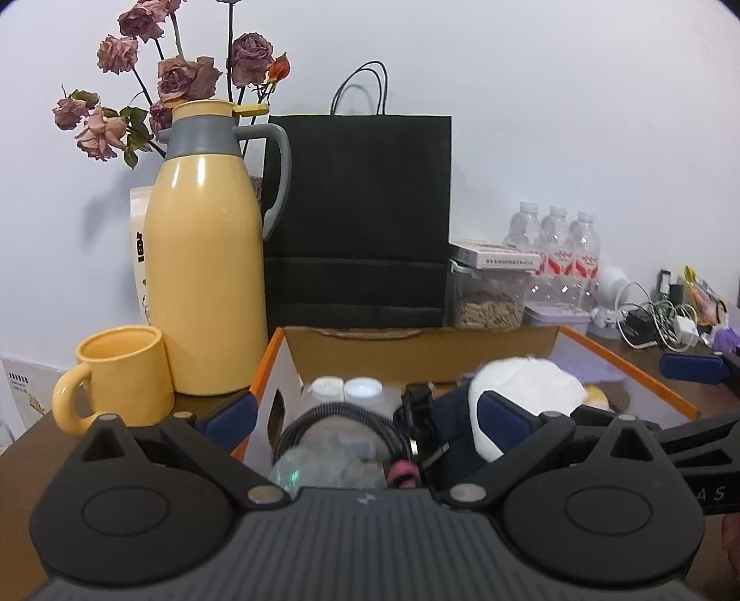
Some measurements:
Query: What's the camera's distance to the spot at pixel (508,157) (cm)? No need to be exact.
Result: 52 cm
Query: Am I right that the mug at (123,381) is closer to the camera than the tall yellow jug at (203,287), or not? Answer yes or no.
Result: yes
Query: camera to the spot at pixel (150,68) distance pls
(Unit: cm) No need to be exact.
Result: 44 cm
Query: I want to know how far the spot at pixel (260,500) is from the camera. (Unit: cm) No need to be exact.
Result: 6 cm
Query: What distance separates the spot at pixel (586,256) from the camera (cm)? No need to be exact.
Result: 51 cm
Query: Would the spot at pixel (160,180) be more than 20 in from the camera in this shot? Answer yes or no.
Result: no
